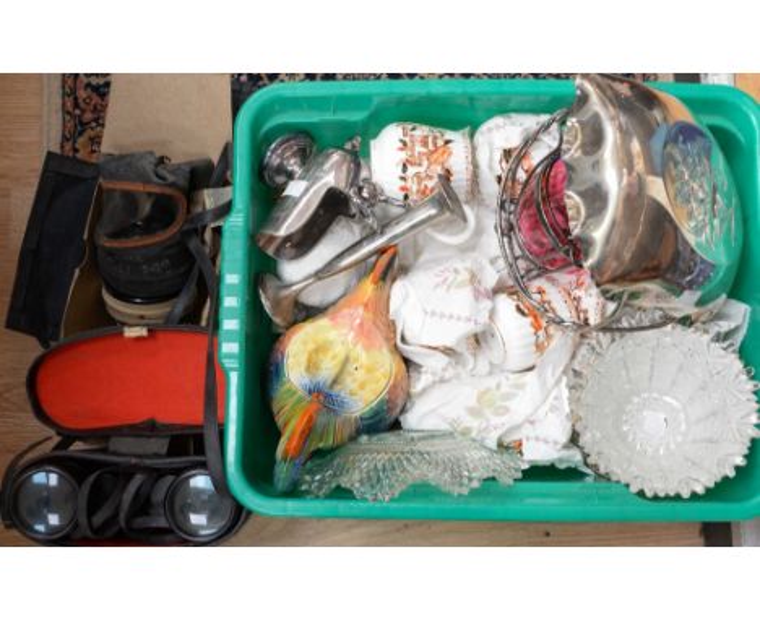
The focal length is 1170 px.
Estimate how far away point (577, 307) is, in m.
0.977
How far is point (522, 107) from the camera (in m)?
1.028
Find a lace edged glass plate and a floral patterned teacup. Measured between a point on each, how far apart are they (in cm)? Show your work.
Lace edged glass plate: at (408, 465), depth ≈ 99.2 cm
Floral patterned teacup: at (423, 169), depth ≈ 98.1 cm
Gap across the image ≈ 25.0 cm
Depth gap = 99.2 - 98.1 = 1.1 cm
Straight-line distance = sqrt(gap across the image^2 + depth gap^2) = sqrt(25.0^2 + 1.1^2) = 25.0 cm
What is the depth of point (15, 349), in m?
1.209
